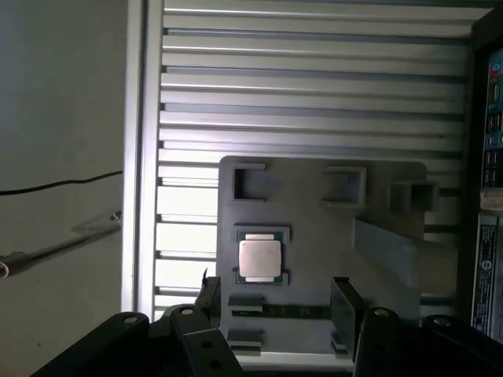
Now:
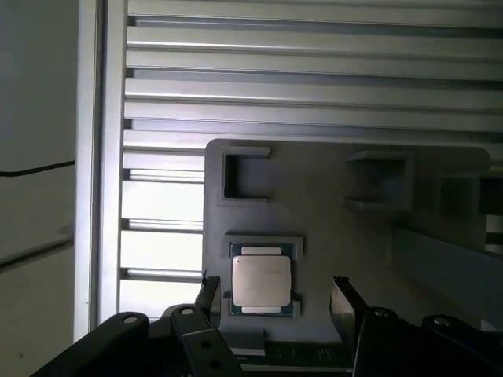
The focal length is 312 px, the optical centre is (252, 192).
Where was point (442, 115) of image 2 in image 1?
[393, 139]
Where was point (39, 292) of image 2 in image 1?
[53, 284]
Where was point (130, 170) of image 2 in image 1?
[163, 178]
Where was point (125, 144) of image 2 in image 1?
[159, 159]
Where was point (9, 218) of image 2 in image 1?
[26, 216]
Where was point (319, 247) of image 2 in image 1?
[302, 235]
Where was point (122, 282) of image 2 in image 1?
[157, 261]
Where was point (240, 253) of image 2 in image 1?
[244, 238]
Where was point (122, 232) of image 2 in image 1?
[157, 224]
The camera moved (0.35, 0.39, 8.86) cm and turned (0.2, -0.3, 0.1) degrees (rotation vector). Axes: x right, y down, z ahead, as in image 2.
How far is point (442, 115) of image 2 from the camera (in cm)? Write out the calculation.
Match in image 1: (393, 139)
Lens distortion: small
Without the rotation = (393, 139) rotated by (-0.2, 0.3, -0.1) degrees = (395, 140)
Shift in x = 395 - 442 = -47 px
Pixels from centre = 395 - 252 = 143 px
Depth = (focal length * move right - pixels from centre * move ahead) / shift = (312 * 0.35 - 143 * 8.86) / (-47) = (109.2 - 1266.98) / (-47) = -1157.78 / (-47) = 24.6 cm
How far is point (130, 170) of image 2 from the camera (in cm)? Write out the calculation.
Match in image 1: (163, 178)
Lens distortion: small
Without the rotation = (163, 178) rotated by (-0.2, 0.3, -0.1) degrees = (165, 179)
Shift in x = 165 - 130 = 35 px
Pixels from centre = 165 - 252 = -87 px
Depth = (focal length * move right - pixels from centre * move ahead) / shift = (312 * 0.35 - (-87) * 8.86) / 35 = (109.2 - (-770.82)) / 35 = 880.02 / 35 = 25.1 cm
